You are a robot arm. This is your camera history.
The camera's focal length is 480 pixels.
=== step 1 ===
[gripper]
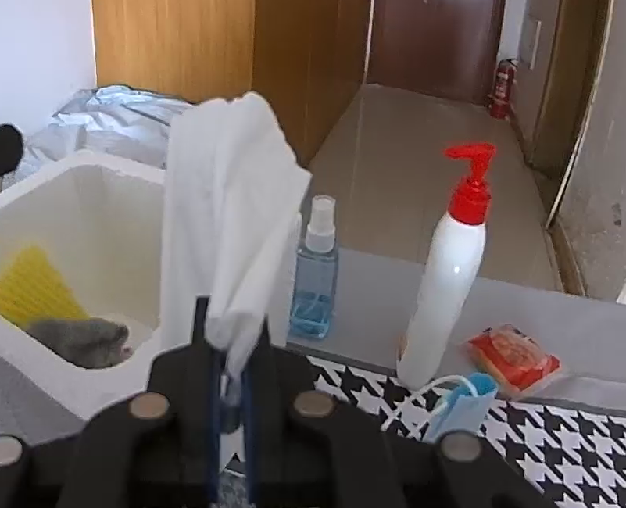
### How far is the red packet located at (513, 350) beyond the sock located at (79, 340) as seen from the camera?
Approx. 4.0 inches

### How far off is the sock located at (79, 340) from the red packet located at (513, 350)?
Approx. 13.6 inches

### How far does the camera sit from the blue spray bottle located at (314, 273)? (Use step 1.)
Approx. 15.1 inches

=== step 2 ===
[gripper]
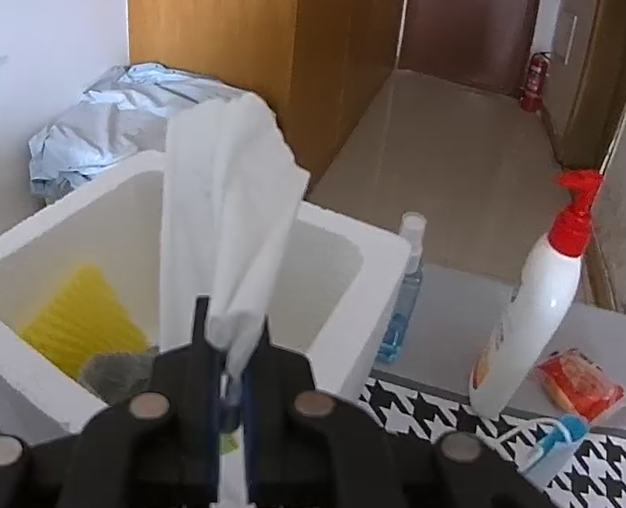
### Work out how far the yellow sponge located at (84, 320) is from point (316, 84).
Approx. 58.2 inches

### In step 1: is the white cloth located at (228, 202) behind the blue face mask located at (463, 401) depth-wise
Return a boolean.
False

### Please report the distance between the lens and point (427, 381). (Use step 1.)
Approx. 14.9 inches

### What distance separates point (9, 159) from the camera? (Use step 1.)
Approx. 5.8 inches

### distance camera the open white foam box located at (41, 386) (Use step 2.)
Approx. 5.8 inches

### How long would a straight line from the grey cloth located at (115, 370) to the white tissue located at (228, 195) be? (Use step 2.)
Approx. 6.9 inches

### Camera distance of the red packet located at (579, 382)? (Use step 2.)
Approx. 14.0 inches

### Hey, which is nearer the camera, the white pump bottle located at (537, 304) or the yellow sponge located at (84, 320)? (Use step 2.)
The yellow sponge

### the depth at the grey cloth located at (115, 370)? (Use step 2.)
Approx. 9.7 inches

